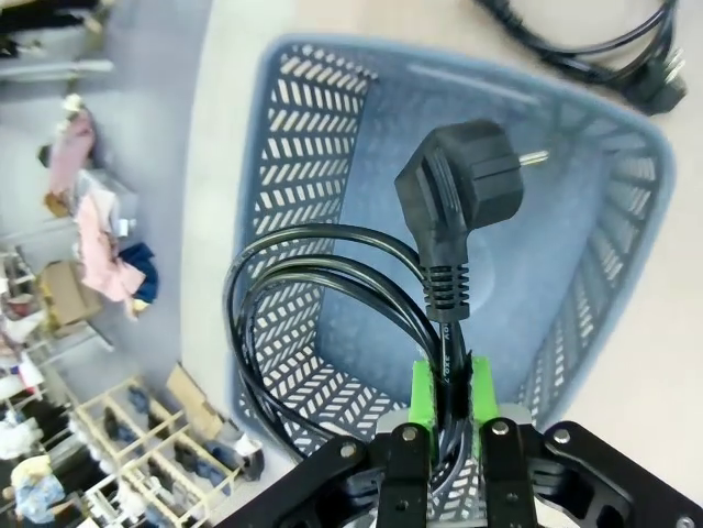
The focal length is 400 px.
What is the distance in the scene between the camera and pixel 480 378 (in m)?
0.12

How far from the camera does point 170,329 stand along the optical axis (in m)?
2.07

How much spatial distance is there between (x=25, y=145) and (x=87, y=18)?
105.6cm

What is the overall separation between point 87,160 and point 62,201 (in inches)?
12.07

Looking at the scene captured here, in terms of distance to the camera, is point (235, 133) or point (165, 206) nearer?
point (235, 133)

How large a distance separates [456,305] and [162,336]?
2.35 metres

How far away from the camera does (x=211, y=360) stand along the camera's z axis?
1955 millimetres

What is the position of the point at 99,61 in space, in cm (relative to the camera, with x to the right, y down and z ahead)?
(-152.5, -126.2, 182.4)

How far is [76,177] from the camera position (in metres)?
1.92

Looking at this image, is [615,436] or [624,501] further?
[615,436]

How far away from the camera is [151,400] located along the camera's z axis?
2.33 meters

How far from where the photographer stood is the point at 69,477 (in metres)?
3.38

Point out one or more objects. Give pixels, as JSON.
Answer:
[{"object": "held cord", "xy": [439, 286]}]

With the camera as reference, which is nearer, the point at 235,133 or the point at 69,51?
the point at 235,133

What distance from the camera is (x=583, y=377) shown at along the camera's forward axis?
0.551 ft

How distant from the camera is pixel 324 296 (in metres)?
0.38

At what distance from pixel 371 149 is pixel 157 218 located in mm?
1854

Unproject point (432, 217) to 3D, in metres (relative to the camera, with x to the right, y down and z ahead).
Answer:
(0.024, -0.016, 0.118)
